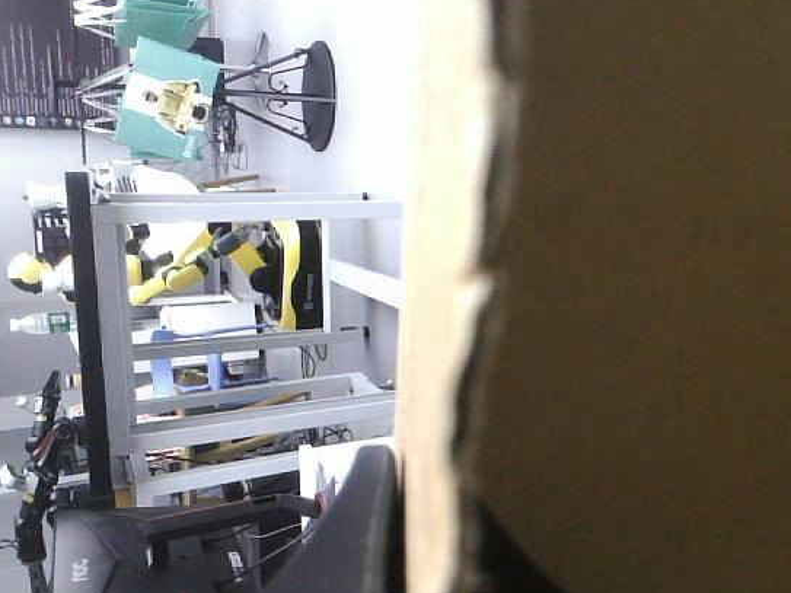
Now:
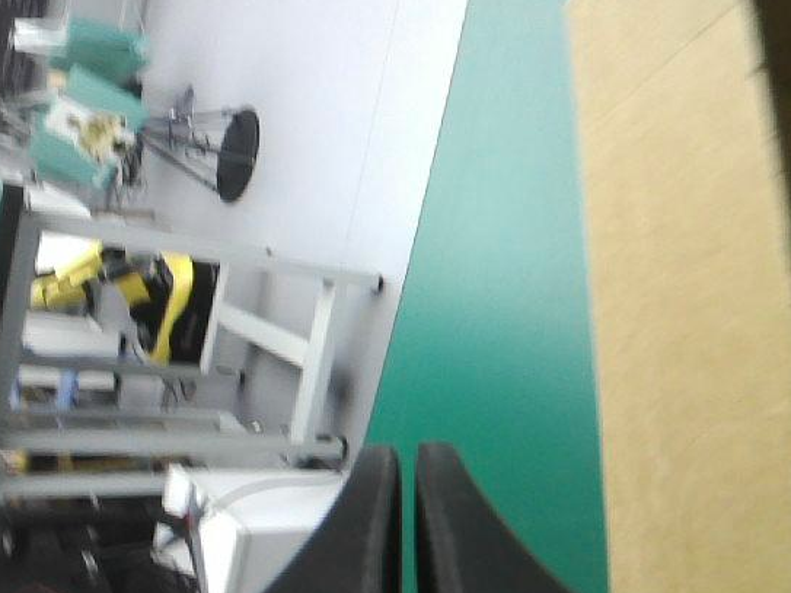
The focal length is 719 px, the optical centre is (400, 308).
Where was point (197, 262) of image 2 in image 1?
[300, 220]
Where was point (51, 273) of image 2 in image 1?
[169, 256]
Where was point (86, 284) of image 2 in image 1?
[200, 263]
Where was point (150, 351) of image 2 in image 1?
[278, 319]
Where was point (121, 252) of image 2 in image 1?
[227, 224]
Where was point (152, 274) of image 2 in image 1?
[262, 241]
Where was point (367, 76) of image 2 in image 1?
out of view
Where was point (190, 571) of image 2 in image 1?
hidden
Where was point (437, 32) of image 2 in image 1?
out of view
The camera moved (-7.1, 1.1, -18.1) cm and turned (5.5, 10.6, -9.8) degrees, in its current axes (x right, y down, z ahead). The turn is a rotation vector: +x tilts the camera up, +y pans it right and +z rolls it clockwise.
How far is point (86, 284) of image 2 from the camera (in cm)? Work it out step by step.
In image 1: (200, 263)
Lens distortion: small
Without the rotation = (200, 263) rotated by (-5.5, -10.6, 9.8) degrees = (54, 284)
Shift in x = 54 - 86 = -32 px
Pixels from centre = 54 - 400 = -346 px
Depth = (focal length * move right - pixels from centre * move ahead) / shift = (719 * (-7.1) - (-346) * (-18.1)) / (-32) = (-5104.9 - 6262.6) / (-32) = -11367.5 / (-32) = 355.2 cm
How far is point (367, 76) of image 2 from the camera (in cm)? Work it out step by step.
In image 1: out of view, so can't triangulate
Depth by eye: about 264.9 cm
